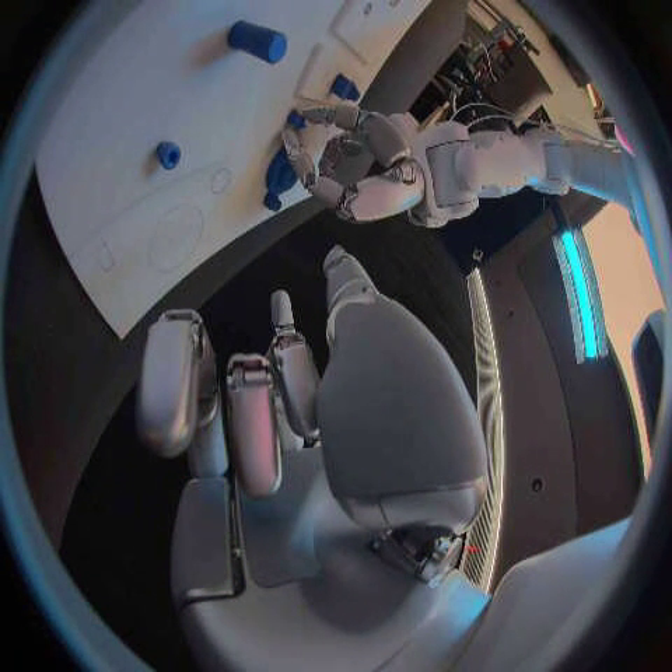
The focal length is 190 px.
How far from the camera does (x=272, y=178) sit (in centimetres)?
19.8

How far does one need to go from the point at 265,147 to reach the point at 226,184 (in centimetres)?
5.5

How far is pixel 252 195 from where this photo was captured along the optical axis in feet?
0.667

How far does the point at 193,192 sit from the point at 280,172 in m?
0.114

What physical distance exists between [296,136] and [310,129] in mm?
52

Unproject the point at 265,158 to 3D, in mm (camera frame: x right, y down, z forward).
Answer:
(-76, -164, 175)

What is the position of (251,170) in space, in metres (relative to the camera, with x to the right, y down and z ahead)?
(-0.090, -0.149, 0.170)

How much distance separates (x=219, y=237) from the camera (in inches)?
7.86

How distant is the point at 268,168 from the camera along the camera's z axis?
0.191 m

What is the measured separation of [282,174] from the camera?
20.2cm

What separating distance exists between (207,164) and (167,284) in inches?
4.43

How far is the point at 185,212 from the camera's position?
5.04 inches

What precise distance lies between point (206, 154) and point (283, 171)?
0.112 metres

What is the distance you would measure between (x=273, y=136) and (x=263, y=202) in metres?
0.086

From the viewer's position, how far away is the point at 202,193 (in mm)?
134

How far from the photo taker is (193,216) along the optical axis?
142 millimetres

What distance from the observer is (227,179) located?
5.91 inches

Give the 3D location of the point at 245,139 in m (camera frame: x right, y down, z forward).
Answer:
(-0.082, -0.150, 0.132)
